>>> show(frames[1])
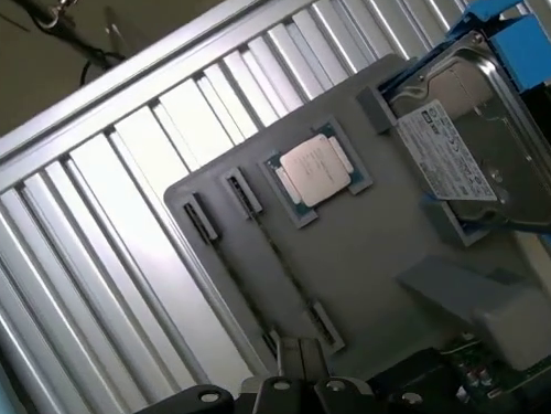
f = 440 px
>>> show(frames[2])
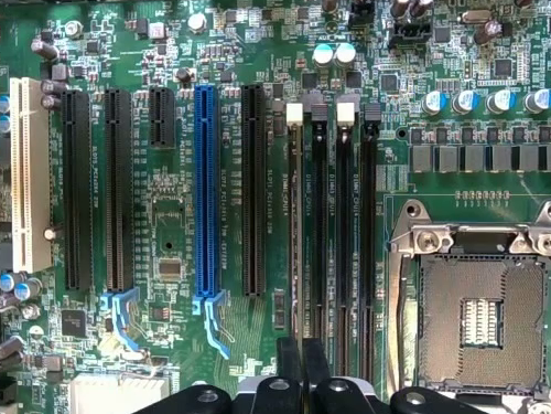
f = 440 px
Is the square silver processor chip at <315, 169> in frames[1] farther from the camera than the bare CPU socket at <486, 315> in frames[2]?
Yes.

